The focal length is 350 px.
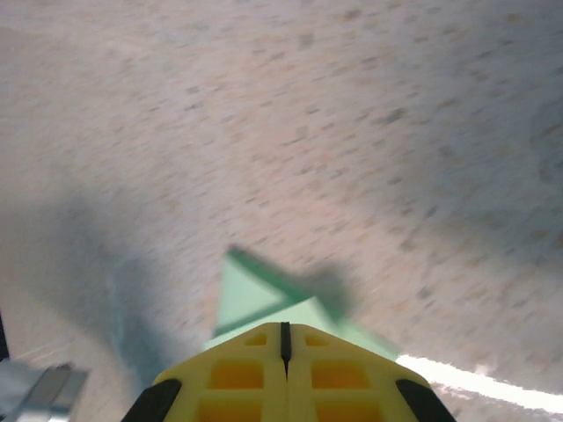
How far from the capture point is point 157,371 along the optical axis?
0.255 meters

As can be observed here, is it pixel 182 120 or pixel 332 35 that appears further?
pixel 182 120

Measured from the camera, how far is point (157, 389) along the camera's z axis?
0.060m

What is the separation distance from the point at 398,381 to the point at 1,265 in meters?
0.665

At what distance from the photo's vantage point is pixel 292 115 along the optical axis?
14.1 cm

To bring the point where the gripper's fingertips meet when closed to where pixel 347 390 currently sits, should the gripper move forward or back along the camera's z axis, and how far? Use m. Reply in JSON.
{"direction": "back", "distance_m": 0.034}

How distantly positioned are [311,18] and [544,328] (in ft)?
0.418

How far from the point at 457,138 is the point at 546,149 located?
2.2cm

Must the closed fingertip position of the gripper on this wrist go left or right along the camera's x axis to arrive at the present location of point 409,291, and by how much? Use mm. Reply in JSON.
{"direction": "right", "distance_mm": 43}

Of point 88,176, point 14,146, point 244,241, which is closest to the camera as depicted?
point 244,241

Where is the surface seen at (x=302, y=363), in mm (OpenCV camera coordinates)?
(4, 30, 68)

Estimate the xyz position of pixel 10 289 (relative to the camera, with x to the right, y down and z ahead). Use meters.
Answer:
(-0.414, 0.115, 0.519)

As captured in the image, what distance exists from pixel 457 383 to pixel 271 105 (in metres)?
0.126

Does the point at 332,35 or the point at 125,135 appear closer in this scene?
the point at 332,35

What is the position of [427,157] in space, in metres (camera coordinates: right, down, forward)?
(0.046, -0.018, 0.110)

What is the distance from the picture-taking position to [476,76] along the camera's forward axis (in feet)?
0.322

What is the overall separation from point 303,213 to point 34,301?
45.9cm

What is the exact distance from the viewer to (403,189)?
0.383 feet

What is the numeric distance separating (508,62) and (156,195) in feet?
0.621

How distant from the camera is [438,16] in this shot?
0.102 m

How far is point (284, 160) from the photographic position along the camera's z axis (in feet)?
0.482

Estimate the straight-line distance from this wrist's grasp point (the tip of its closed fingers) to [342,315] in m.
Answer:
0.054

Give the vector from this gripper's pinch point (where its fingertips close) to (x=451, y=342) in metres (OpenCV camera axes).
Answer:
(0.055, 0.008, 0.022)

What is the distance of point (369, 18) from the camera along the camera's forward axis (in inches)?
4.51

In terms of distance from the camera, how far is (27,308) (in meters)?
0.471

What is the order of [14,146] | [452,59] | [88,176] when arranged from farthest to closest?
[14,146] → [88,176] → [452,59]
